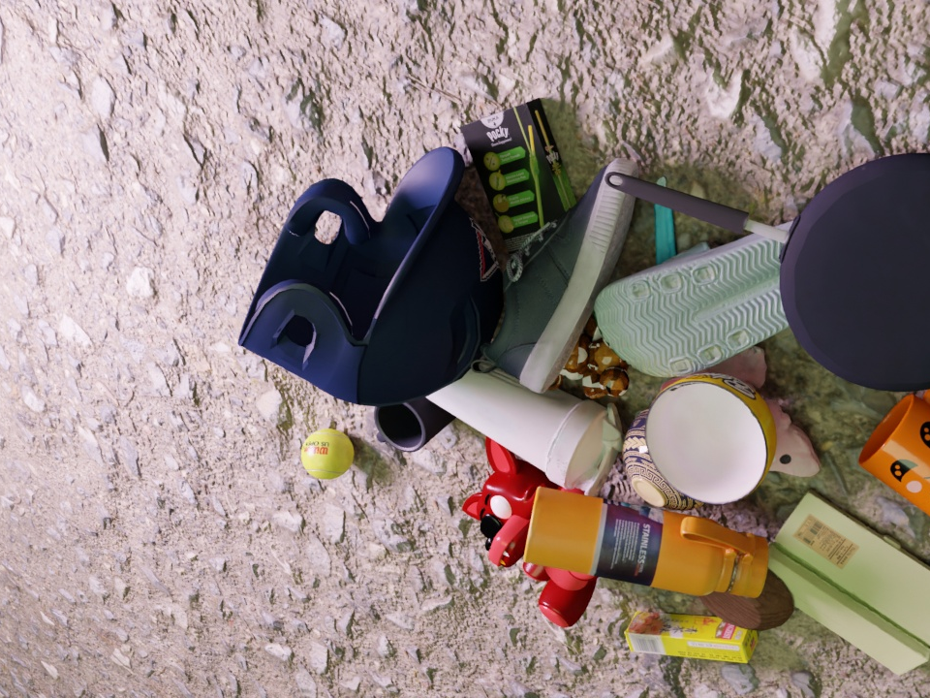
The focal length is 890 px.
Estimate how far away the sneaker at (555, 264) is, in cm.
81.4
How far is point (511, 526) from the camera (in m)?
0.941
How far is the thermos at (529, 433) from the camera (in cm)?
94.8
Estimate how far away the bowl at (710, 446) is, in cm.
79.9
